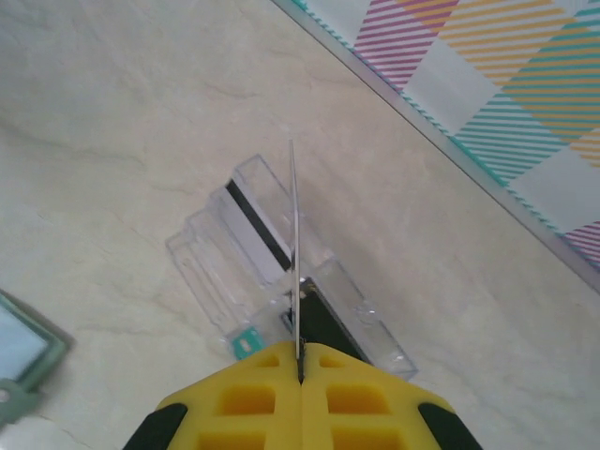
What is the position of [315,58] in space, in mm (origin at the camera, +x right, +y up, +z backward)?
(25, 208, -455)

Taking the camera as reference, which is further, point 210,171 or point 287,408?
point 210,171

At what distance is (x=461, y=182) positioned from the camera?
428 mm

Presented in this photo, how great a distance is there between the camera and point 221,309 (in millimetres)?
343

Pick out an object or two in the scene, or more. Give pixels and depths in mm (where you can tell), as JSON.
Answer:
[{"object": "thin credit card", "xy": [253, 230], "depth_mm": 295}, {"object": "dark card", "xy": [323, 323], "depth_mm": 271}, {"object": "clear tray", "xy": [202, 267]}, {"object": "teal card", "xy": [246, 342], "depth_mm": 311}]

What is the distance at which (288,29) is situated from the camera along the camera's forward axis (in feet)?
1.522

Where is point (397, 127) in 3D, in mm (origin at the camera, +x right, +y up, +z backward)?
(122, 119, -440)

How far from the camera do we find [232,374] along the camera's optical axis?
0.074 metres

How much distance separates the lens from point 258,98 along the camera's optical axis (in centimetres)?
42.4

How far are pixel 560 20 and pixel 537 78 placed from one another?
0.052 meters

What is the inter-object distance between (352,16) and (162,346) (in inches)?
16.78

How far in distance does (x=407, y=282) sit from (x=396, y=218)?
0.070m

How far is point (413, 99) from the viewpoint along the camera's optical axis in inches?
18.24

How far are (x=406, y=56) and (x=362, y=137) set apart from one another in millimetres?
109

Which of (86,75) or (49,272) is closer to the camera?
(49,272)

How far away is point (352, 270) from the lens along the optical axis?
374 mm

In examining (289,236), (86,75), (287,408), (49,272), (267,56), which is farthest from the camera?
(267,56)

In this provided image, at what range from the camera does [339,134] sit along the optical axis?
42.5cm
